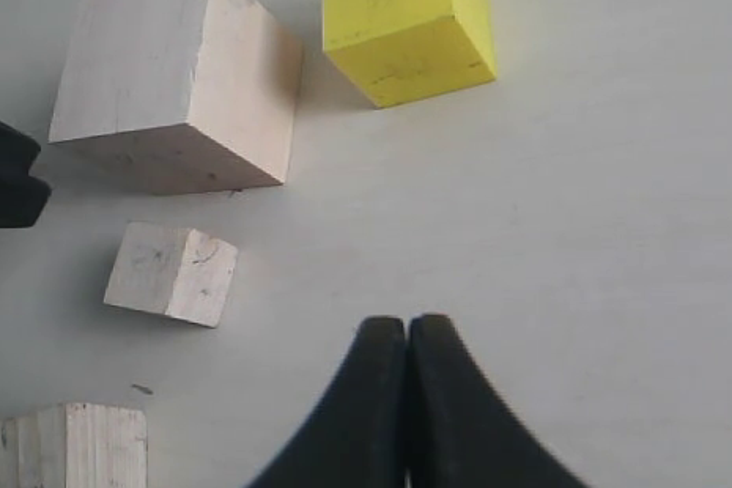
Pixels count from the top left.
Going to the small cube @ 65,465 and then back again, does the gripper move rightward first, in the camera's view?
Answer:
No.
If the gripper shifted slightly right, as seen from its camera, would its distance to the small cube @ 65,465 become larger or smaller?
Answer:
Larger.
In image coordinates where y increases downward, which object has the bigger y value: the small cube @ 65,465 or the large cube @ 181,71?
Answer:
The small cube.
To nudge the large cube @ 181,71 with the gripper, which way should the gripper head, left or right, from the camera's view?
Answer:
Left.
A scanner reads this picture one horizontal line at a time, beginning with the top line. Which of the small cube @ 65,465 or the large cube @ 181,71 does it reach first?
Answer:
The large cube.
